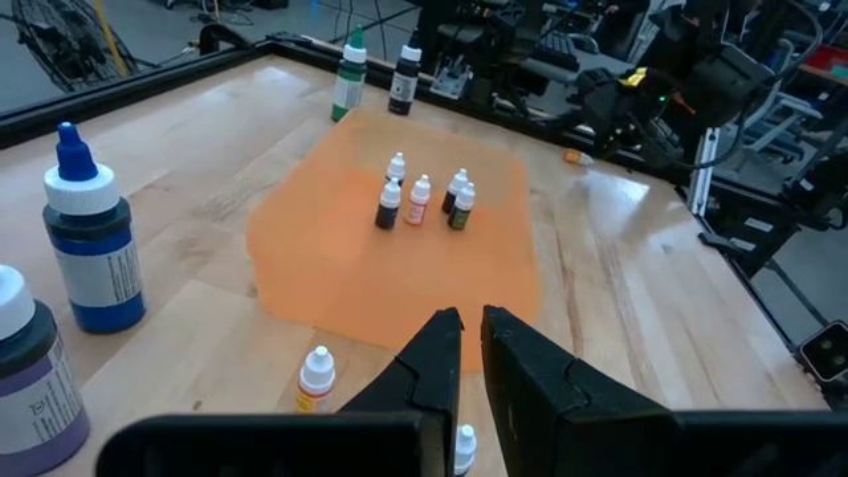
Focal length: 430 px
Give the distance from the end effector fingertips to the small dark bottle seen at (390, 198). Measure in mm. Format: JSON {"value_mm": 280}
